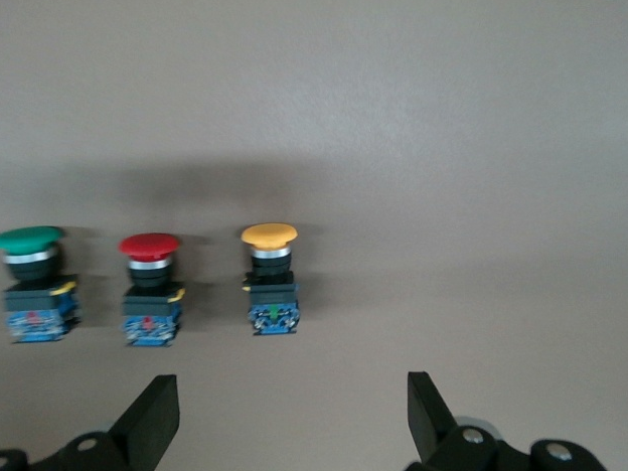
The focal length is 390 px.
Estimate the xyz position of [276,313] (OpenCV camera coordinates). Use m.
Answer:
(-0.028, 0.058, 0.288)

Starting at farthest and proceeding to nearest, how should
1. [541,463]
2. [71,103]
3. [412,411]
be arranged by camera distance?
[71,103]
[412,411]
[541,463]

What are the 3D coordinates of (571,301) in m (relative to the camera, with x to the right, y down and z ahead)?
(0.225, 0.058, 0.335)

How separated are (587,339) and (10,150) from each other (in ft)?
1.614

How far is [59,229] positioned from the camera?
29.2cm

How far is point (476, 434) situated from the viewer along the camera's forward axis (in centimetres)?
10.2

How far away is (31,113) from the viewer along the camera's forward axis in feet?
0.893

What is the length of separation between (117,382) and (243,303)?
0.419ft

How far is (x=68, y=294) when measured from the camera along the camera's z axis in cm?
29.2

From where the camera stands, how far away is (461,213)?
1.017ft

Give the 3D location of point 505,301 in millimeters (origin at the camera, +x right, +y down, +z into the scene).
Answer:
(165, 57, 331)

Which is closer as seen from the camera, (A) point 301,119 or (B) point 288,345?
(A) point 301,119

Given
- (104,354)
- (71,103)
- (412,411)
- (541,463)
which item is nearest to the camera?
(541,463)

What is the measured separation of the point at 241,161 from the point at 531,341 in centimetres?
29.4

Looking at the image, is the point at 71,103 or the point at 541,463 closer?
the point at 541,463

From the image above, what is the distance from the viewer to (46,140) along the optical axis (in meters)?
0.277

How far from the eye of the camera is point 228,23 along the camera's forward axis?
0.267 metres

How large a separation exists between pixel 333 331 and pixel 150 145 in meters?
0.204

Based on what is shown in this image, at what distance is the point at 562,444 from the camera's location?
0.095 meters

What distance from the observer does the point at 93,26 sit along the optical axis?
0.860 feet

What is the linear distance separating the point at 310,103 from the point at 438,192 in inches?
4.72

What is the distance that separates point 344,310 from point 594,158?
0.770ft
